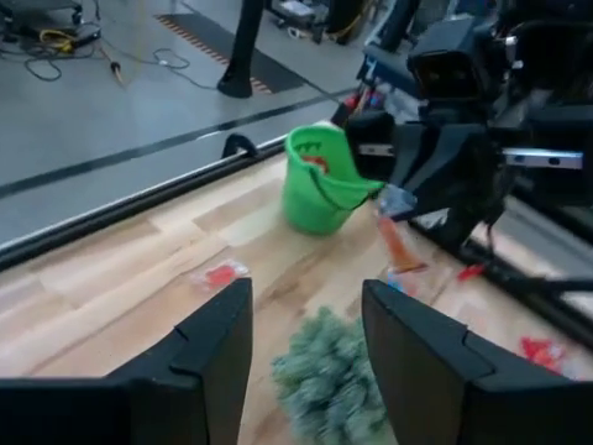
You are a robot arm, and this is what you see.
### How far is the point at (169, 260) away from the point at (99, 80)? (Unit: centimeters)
240.2 cm.

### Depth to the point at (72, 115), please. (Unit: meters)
2.141 m.

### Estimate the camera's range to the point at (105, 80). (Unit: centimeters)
249.1 cm.

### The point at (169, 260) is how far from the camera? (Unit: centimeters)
55.0 cm.

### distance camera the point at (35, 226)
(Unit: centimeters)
153.0 cm.

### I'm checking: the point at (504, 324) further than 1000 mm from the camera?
No.

